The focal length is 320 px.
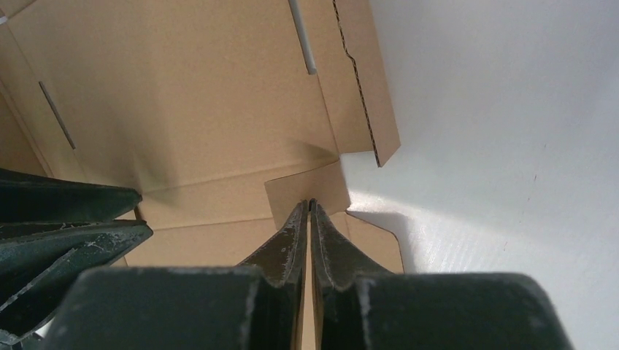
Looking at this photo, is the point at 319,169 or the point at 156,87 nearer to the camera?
the point at 319,169

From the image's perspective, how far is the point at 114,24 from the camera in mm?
182

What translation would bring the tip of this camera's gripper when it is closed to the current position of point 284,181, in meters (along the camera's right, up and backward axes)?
(-0.013, 0.013, -0.013)

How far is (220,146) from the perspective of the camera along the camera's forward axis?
18.4 centimetres

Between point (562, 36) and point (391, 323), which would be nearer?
point (391, 323)

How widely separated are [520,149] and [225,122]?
0.473 ft

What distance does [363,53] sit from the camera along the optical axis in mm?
133

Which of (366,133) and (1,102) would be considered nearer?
(366,133)

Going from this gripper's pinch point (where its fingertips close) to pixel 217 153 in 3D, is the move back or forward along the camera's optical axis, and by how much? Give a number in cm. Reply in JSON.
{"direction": "forward", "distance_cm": 3.8}

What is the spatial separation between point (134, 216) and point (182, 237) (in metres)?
0.040

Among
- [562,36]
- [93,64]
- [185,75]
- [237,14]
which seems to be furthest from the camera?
[93,64]

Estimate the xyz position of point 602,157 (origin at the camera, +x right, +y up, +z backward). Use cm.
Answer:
(11.1, 0.7, -11.9)

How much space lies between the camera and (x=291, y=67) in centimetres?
15.2

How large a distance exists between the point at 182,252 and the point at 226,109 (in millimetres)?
117

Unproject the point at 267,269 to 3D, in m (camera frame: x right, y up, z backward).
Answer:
(-0.011, -0.023, -0.076)

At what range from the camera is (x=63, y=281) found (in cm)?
17.7

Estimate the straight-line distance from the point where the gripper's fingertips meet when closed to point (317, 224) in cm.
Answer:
3.8

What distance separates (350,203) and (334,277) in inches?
3.84

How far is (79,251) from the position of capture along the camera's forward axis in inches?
6.85

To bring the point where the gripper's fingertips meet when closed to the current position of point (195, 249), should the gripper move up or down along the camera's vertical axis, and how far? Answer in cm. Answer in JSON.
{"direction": "down", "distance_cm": 3.6}

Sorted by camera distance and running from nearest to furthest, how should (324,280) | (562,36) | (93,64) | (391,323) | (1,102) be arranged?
(391,323)
(324,280)
(562,36)
(93,64)
(1,102)

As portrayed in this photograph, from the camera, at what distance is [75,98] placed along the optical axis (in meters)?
0.216

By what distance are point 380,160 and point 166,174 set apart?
146 millimetres

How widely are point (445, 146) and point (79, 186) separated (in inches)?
8.51

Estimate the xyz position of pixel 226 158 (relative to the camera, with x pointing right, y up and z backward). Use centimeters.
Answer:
(-5.1, 1.0, -18.6)

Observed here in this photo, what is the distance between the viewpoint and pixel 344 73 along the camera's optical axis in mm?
141

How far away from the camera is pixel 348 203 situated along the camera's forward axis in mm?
165
